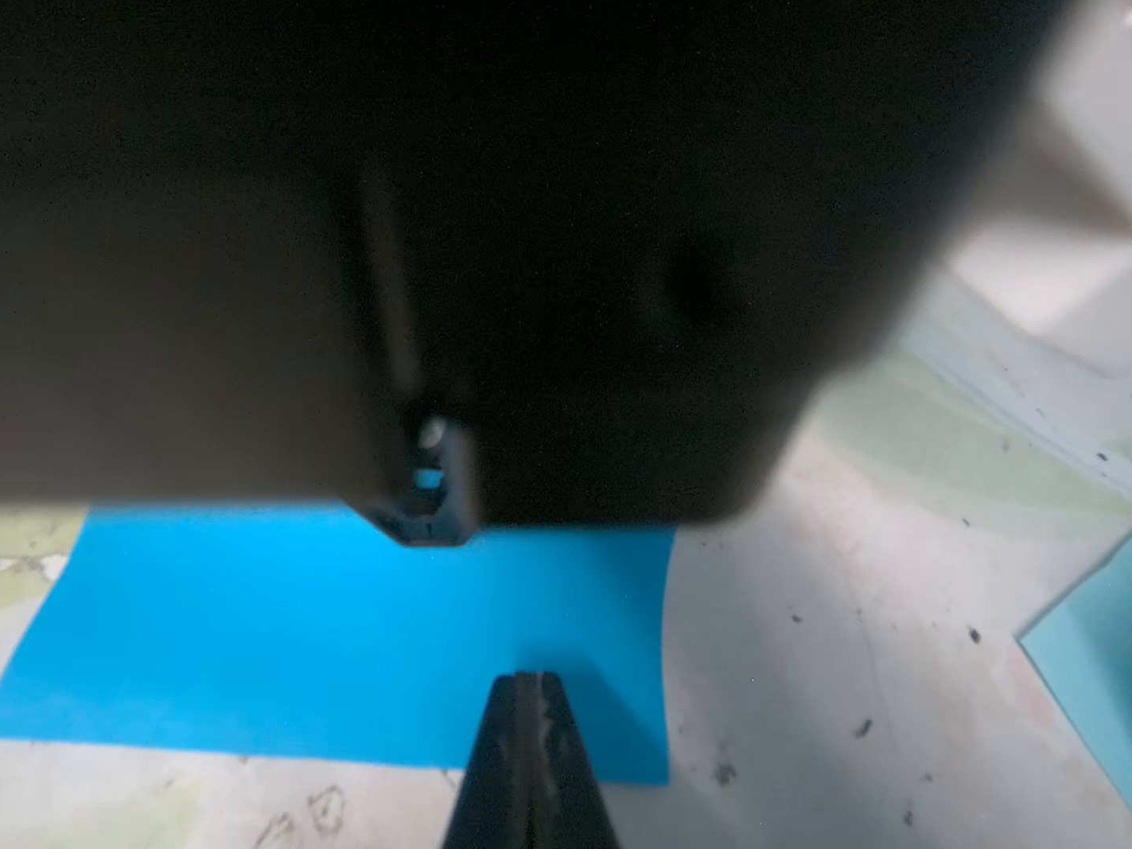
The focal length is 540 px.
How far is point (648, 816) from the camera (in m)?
0.10
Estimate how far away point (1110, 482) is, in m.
0.17
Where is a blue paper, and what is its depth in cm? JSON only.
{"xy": [259, 632], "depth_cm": 10.2}
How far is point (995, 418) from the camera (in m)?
0.17
